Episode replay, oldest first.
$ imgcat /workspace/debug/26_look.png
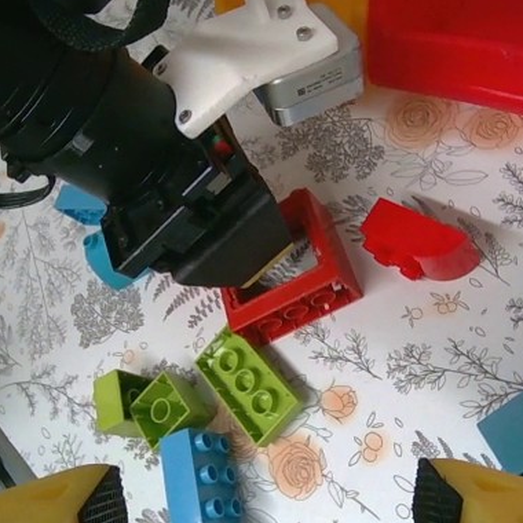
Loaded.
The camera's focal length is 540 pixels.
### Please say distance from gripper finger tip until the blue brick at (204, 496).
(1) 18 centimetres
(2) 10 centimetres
1

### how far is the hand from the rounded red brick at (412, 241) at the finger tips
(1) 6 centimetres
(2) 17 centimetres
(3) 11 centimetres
2

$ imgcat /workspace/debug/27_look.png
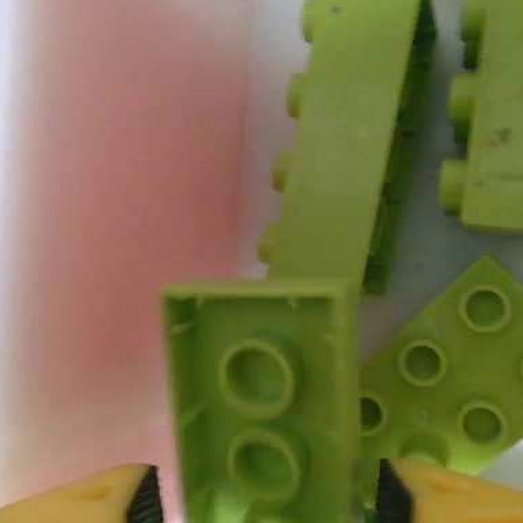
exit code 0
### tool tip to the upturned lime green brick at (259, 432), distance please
1 centimetre

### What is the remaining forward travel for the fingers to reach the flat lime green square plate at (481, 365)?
2 centimetres

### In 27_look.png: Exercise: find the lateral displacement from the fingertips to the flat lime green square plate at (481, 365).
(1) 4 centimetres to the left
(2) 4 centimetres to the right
2

